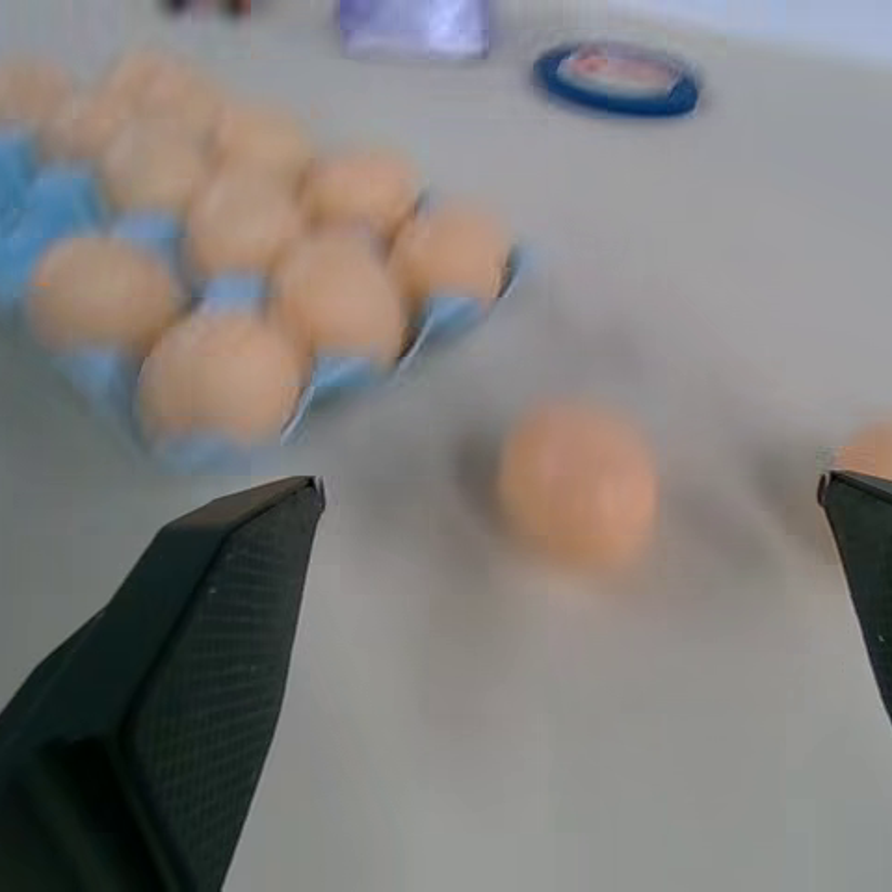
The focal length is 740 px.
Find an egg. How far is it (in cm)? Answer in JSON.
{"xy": [578, 487], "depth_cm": 17.9}
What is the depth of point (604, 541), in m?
0.180
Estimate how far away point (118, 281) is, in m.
0.220
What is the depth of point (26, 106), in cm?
30.2
